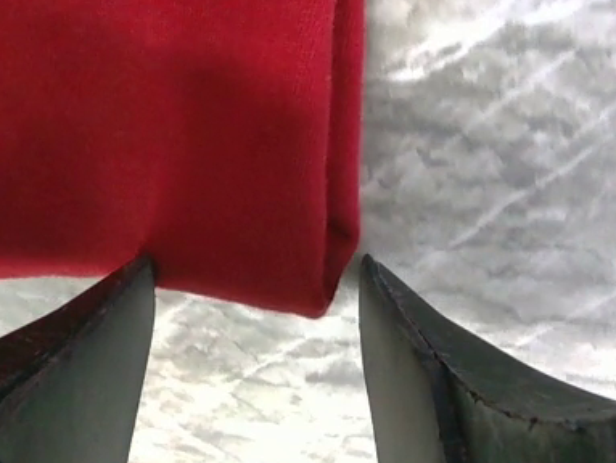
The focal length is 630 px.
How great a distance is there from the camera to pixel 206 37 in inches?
4.68

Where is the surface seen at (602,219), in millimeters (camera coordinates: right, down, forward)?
(61, -3, 134)

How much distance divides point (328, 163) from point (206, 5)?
3.9 centimetres

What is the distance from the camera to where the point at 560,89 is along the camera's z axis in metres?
0.118

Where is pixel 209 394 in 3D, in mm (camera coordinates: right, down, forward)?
(-29, 48, 190)

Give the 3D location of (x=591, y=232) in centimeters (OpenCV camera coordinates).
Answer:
(5.9, 0.0, 13.6)

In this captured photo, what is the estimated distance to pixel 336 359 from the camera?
17.2 cm

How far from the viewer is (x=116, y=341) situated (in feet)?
0.382

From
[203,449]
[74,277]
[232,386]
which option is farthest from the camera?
[203,449]

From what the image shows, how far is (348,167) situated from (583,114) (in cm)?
4.6

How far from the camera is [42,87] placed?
129 millimetres

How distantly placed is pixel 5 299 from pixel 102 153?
0.222ft

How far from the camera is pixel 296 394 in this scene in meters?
0.183

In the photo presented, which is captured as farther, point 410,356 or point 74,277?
point 74,277

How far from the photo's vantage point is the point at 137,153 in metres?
0.137

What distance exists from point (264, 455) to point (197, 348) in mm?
50

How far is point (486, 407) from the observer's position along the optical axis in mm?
69

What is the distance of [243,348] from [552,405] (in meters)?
0.114

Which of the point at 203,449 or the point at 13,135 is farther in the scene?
the point at 203,449

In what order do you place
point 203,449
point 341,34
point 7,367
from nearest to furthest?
1. point 7,367
2. point 341,34
3. point 203,449

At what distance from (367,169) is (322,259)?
0.023 meters

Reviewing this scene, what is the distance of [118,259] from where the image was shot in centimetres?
15.4

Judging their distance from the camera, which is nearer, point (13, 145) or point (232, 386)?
point (13, 145)
